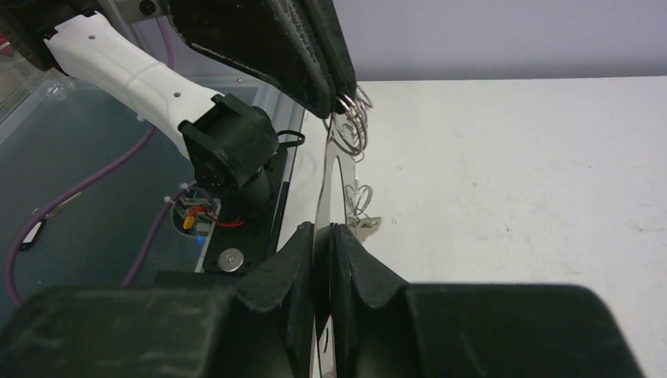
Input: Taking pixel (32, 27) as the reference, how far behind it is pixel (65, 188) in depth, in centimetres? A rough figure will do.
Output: 15 cm
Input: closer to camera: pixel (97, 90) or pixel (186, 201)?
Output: pixel (186, 201)
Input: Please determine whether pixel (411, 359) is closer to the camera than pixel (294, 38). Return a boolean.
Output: true
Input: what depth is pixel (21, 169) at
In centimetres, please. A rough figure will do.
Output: 53 cm
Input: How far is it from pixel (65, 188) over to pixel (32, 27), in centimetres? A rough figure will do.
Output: 24 cm
